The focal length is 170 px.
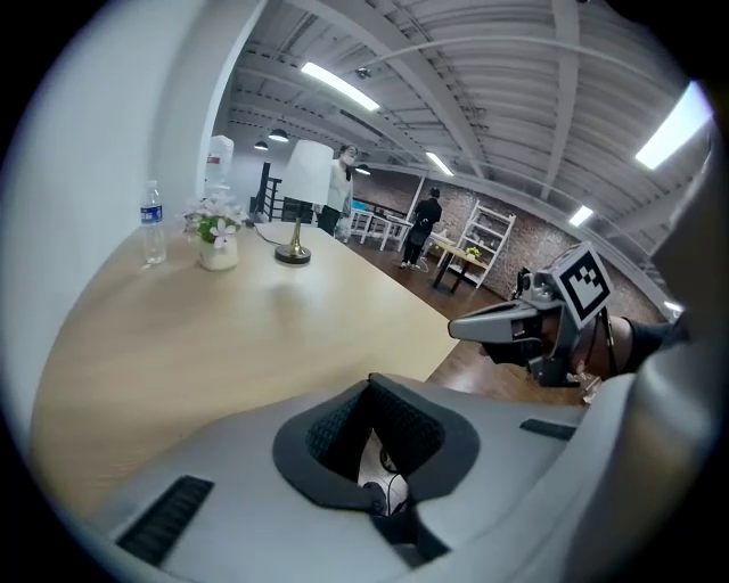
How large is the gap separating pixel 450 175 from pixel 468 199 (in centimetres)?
92.1

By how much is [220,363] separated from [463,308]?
2978 mm

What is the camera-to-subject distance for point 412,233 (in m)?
3.00

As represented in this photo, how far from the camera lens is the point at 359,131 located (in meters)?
3.75

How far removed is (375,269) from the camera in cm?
74.1

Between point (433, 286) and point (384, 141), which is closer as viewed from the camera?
point (433, 286)

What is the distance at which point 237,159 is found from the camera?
11.516 feet

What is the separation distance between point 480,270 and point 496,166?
2553 millimetres

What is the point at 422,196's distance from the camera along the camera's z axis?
4906mm

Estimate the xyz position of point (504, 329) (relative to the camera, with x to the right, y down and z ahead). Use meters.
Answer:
(0.142, 0.044, 0.147)

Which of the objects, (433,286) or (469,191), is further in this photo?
(469,191)

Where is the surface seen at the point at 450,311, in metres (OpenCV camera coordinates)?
(1.220, 0.347, 2.333)

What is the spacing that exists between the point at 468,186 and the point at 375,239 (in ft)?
10.01

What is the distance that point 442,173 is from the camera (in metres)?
4.33

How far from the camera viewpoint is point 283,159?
174.85 inches

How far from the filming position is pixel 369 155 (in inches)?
205.46

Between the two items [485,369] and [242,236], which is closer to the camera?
[242,236]
